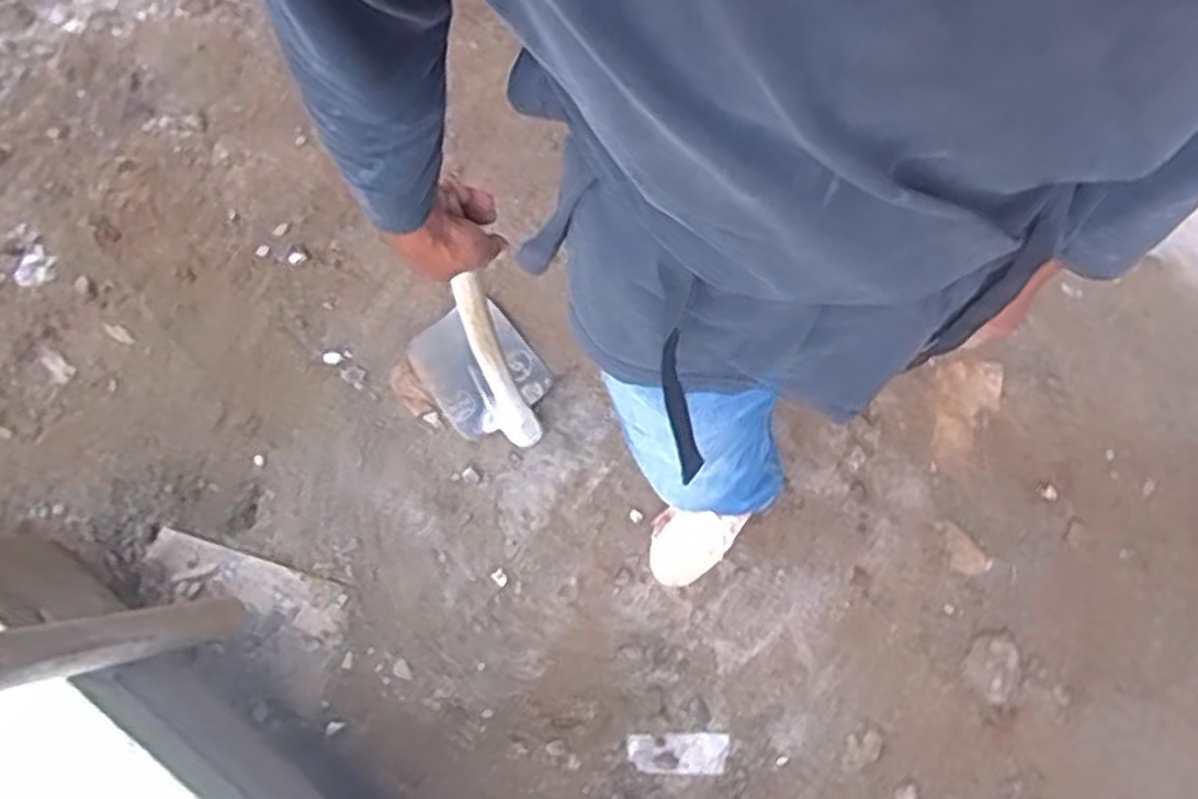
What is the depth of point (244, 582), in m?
1.23
